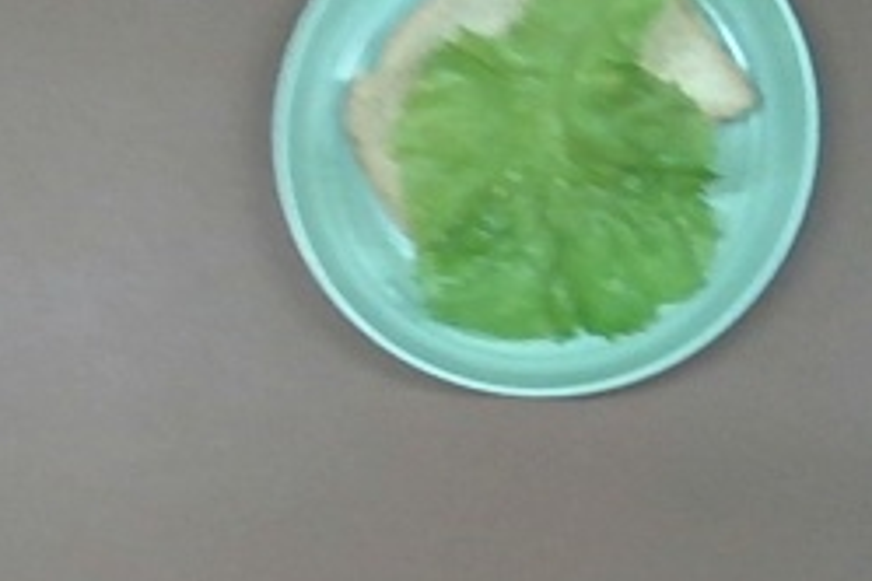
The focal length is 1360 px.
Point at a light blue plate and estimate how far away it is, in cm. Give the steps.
Pixel: (351, 246)
Edge pixels: (274, 131), (817, 131)
Size in the image = 817 - 274 = 543 px
True size ≈ 20.2 cm
Distance = focal length * true size / size in the image = 1360 * 20.2 / 543 = 50.6 cm
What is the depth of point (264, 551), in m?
0.552
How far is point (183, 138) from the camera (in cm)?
55.6
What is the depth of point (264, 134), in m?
0.551
